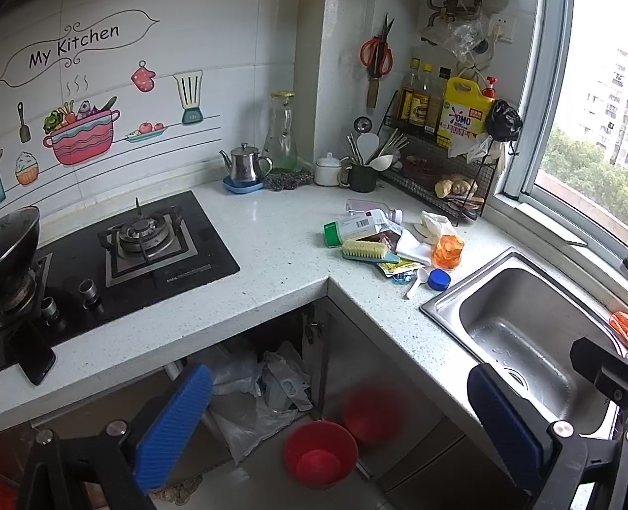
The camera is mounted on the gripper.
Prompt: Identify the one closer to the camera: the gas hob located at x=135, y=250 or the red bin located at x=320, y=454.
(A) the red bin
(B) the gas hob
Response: B

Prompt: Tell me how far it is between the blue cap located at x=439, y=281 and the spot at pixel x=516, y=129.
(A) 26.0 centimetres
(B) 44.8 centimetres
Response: B

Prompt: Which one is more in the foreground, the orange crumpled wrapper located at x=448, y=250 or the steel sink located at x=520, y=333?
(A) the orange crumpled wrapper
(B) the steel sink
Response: A

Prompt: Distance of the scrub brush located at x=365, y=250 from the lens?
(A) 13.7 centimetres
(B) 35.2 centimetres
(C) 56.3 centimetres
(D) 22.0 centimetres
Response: C

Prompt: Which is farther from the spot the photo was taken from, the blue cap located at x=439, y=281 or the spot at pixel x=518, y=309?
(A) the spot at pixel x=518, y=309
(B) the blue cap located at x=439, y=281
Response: A

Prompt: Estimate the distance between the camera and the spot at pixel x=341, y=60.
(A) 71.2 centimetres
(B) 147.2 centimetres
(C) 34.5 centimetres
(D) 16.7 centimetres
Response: A

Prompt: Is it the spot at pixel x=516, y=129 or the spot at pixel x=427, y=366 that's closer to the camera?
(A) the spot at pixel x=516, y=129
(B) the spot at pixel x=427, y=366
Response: B

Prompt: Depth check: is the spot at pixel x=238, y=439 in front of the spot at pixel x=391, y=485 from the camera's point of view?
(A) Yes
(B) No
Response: B

